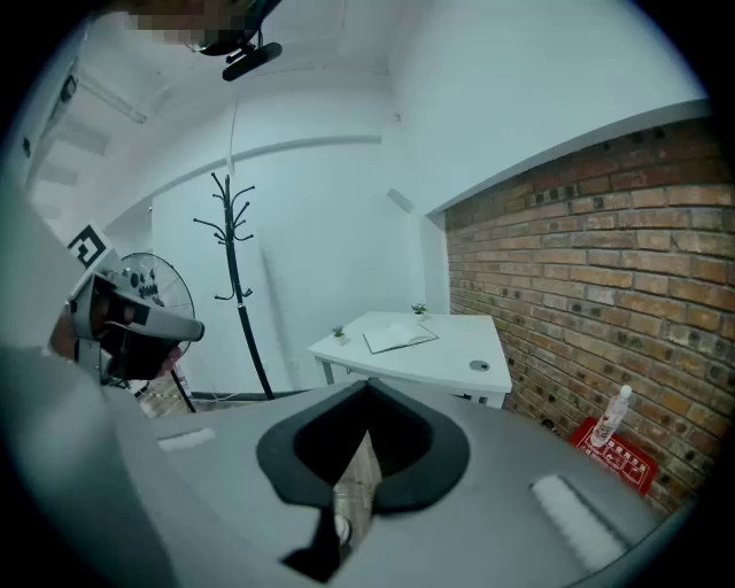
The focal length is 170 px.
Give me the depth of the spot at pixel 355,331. 93.3 cm, roughly.
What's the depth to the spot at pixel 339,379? Around 139.8 cm.
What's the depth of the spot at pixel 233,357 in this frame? I'd estimate 125.2 cm.
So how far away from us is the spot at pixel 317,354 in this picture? Estimated at 74.4 cm.
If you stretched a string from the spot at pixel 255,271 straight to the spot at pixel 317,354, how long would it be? Roughly 89.8 cm in a straight line.
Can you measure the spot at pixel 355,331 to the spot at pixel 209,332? Somewhere around 132.7 cm.
